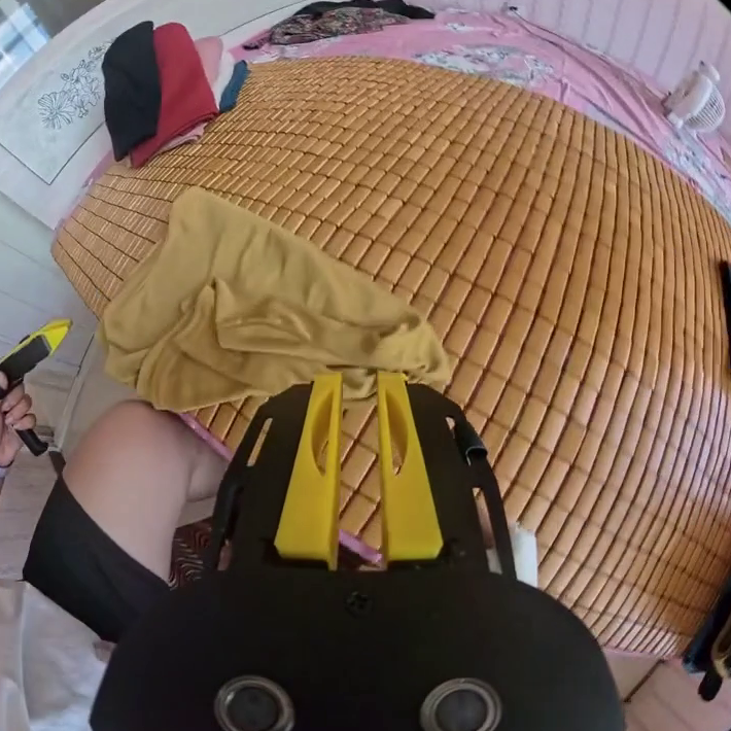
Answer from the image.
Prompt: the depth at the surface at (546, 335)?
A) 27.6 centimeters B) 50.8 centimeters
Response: A

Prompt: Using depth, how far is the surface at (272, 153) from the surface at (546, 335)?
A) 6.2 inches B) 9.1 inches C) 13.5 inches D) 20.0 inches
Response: D

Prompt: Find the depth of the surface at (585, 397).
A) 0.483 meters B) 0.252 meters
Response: B

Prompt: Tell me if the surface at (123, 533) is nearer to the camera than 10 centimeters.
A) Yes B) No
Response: B

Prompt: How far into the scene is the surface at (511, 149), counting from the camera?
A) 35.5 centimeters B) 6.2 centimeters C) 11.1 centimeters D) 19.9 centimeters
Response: A

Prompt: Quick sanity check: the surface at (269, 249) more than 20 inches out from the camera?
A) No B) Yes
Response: A

